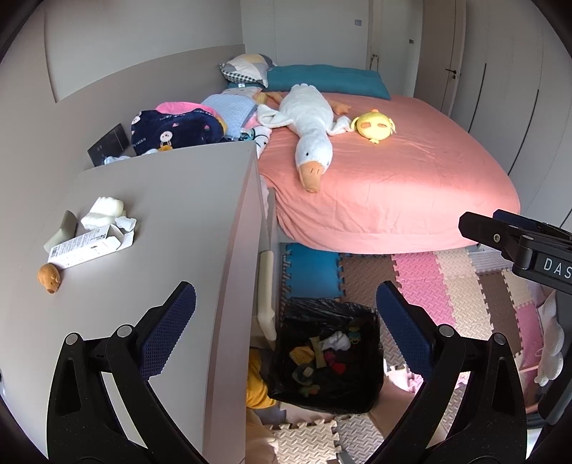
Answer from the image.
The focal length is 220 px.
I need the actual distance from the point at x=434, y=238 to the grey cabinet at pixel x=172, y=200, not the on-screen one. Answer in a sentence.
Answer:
That's roughly 44.8 in.
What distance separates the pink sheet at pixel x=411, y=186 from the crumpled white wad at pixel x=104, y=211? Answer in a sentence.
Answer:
It's about 37.2 in.
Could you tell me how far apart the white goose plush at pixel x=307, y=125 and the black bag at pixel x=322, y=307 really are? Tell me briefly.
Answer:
28.4 in or so.
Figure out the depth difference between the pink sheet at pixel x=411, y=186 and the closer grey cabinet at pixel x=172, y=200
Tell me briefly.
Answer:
About 19.9 in.
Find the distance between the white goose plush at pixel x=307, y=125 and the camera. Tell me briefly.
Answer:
Roughly 33.9 in.
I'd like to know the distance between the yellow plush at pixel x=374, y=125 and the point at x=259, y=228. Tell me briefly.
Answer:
Roughly 33.1 in.
